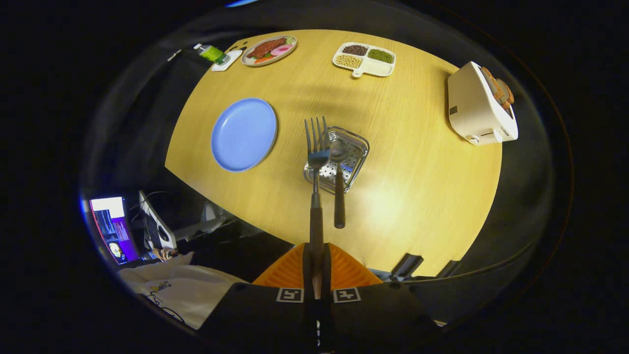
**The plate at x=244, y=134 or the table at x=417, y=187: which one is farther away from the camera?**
the plate

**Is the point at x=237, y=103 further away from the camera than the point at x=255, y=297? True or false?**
true

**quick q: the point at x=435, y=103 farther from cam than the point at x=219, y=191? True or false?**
false

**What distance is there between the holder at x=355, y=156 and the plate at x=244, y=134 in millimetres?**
270 mm

